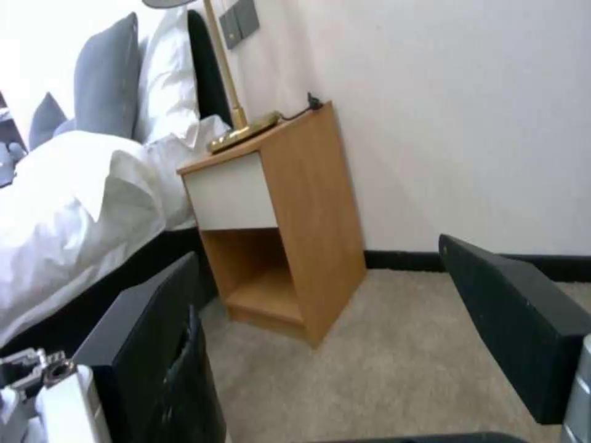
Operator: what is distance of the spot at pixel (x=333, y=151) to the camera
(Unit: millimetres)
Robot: 882 mm, roughly.
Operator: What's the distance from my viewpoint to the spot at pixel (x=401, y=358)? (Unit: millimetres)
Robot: The camera is 674 mm from the spot at pixel (x=401, y=358).
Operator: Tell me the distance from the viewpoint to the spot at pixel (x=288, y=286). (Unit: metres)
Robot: 0.960 m or so.
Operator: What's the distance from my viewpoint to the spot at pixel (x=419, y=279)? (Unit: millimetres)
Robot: It's about 863 mm away.
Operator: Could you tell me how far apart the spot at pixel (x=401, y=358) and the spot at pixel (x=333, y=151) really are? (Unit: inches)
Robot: Straight line: 17.7 in.
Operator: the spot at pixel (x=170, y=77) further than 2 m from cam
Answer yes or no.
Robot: No.
